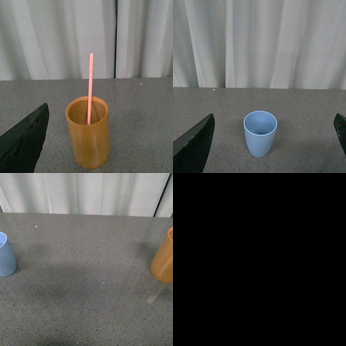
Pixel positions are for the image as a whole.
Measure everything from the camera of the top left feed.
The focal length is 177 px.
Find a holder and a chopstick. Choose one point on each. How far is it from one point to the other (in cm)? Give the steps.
Holder: at (88, 137), depth ≈ 31.1 cm
Chopstick: at (90, 84), depth ≈ 35.8 cm
Offset in the image plane ≈ 9.0 cm
Depth offset = 35.8 - 31.1 = 4.7 cm
Distance = sqrt(offset in the image plane^2 + depth offset^2) = sqrt(9.0^2 + 4.7^2) = 10.2 cm
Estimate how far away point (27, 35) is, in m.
0.571
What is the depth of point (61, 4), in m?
0.558
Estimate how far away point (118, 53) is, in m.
0.623
